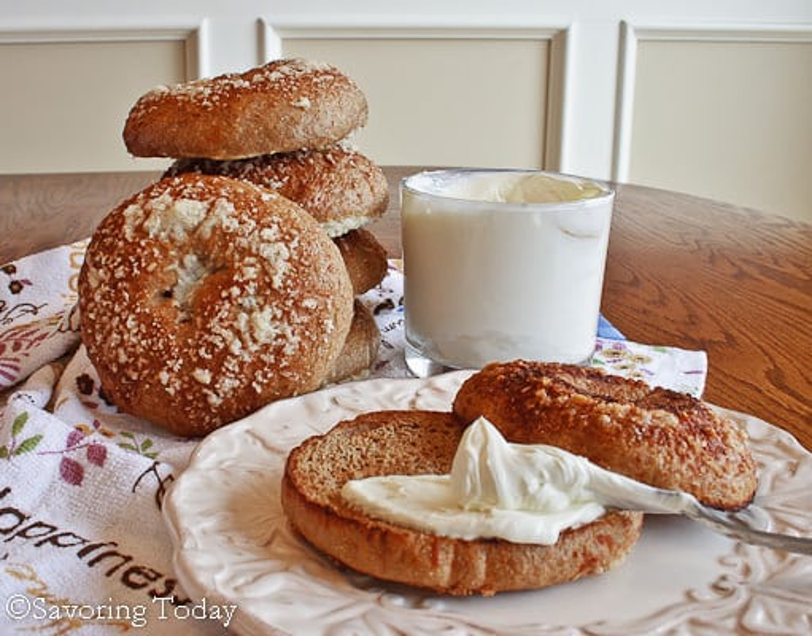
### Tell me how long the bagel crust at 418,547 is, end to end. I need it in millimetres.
102 mm.

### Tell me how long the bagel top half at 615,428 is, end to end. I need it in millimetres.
95 mm.

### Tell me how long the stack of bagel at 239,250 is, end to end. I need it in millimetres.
153 mm.

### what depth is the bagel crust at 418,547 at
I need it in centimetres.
42.5 cm.

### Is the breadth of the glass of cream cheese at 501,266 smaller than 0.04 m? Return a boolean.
False

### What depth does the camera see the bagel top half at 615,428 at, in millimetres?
454 mm.

